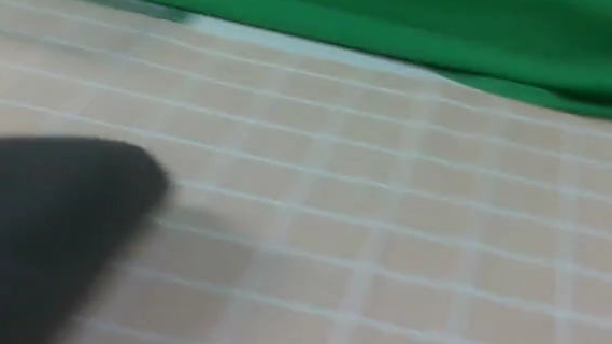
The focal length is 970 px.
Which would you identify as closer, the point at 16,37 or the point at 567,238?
the point at 567,238

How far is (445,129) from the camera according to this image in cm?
58.9

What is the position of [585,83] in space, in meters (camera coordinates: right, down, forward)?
(0.188, -0.060, 0.645)

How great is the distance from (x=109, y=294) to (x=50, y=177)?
0.195ft

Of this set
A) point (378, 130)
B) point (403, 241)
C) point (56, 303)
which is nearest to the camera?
point (56, 303)

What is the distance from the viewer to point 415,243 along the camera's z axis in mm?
481

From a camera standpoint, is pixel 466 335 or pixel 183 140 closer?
pixel 466 335

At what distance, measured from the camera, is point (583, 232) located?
1.658 feet

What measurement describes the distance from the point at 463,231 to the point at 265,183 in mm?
107

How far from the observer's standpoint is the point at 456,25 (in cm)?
65.7

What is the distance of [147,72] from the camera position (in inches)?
24.03

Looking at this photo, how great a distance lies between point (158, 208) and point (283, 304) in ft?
0.26

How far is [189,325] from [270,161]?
0.475 feet

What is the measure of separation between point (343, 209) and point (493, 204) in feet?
0.28

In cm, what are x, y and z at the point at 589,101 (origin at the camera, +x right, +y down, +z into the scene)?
(19.2, -4.8, 64.8)

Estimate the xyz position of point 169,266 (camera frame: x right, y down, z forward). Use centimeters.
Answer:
(-6.1, 4.3, 44.6)

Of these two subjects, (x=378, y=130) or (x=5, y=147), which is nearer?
(x=5, y=147)

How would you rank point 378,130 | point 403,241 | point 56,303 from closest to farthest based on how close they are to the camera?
1. point 56,303
2. point 403,241
3. point 378,130

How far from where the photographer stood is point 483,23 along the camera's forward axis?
65.0cm

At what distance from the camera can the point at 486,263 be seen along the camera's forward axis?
1.550 feet

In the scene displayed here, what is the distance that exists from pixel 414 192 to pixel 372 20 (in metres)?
0.19

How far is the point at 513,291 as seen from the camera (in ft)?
1.49

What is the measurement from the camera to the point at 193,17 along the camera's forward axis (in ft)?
2.26
